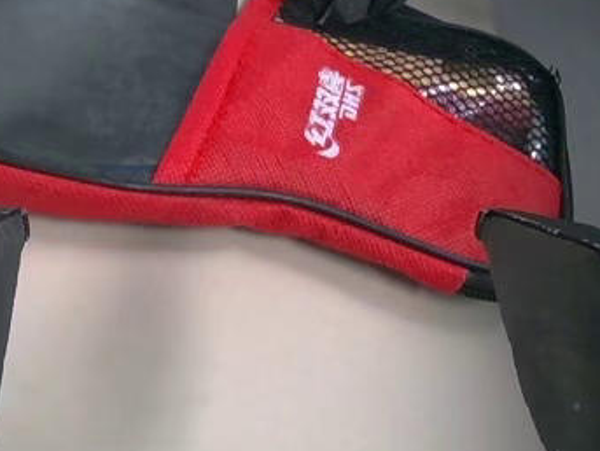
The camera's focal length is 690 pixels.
What's the camera depth reading for the spot at pixel [341, 343], in centimetres? No need to be exact.
19
Find the distance between the spot at pixel [534, 359] and the camera. Report lengths in centimetres. No need to be exact.
10
Which is nearer to the camera, would you say: the spot at pixel [198, 116] or the spot at pixel [83, 371]?
spot at pixel [83, 371]
Estimate the distance between the camera and the spot at pixel [263, 201]. Report lengths in centimetres. No need to be exact.
19
Let me check the distance from the spot at pixel [147, 266] to the spot at pixel [341, 343]. Report lengths in centimetres. No need to be exact.
6
Quick one: depth of the spot at pixel [147, 266], in centimetres? No need to be exact.
18
Please tell me the depth of the spot at pixel [172, 256] as seen from the camera. Report lengths in centimetres. No need to be exact.
19
